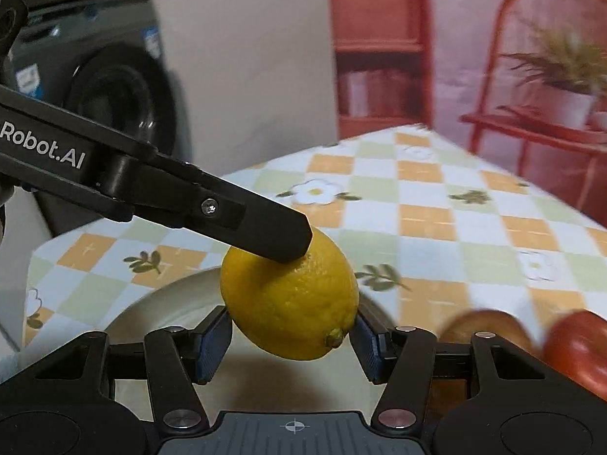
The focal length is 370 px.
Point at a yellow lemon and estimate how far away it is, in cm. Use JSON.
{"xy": [297, 308], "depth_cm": 12.2}
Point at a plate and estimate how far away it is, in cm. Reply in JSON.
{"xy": [251, 379], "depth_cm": 21.9}
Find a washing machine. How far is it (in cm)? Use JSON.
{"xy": [85, 53], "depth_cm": 82.5}
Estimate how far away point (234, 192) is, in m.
0.11
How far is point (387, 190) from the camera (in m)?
0.41
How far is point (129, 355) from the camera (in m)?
0.09
